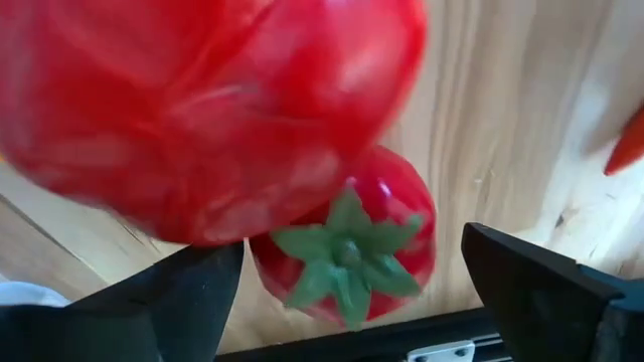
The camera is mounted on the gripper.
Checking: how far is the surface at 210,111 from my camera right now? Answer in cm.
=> 6 cm
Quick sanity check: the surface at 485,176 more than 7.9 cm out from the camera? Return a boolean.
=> true
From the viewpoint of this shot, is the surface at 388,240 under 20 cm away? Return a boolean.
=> true
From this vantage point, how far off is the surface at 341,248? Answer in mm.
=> 95 mm
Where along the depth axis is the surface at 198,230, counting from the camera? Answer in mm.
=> 77 mm
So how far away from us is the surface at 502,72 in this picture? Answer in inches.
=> 5 in
